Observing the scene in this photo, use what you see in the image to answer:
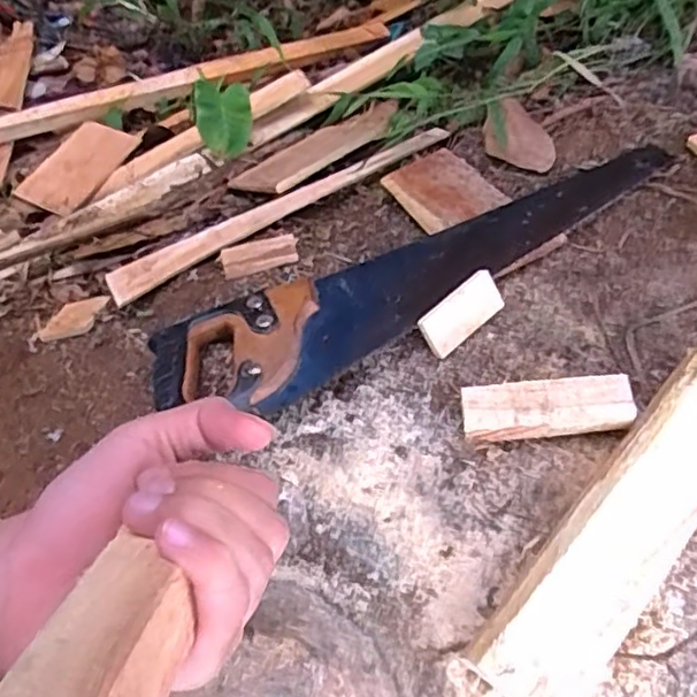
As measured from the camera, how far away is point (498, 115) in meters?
0.73

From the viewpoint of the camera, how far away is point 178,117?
1030mm

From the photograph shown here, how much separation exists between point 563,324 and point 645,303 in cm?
7.1

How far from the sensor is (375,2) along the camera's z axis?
1247mm

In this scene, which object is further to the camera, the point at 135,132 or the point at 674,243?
the point at 135,132

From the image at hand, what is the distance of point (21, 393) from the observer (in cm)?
59.4

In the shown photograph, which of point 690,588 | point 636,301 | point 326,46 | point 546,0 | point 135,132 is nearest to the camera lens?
point 690,588

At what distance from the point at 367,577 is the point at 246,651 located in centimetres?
17.1

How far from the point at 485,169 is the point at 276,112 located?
358mm

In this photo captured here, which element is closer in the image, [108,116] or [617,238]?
[617,238]

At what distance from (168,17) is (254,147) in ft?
1.54

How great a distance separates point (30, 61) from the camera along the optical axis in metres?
1.11

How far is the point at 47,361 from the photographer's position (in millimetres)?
647

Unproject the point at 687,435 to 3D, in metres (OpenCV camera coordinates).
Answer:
(0.229, 0.059, 0.470)

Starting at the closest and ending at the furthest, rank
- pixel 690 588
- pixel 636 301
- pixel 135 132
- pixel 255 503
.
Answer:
pixel 255 503
pixel 690 588
pixel 636 301
pixel 135 132

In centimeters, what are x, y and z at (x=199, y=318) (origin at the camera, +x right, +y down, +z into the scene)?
(-12.5, -2.6, 58.3)

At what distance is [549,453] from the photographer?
1.651ft

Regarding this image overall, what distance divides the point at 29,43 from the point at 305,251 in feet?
2.45

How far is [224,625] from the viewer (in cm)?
22.6

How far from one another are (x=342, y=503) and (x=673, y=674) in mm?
241

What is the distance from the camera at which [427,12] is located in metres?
1.17

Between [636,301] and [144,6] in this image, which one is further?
[144,6]

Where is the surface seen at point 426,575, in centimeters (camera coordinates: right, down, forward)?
(5.2, 15.2, 46.5)
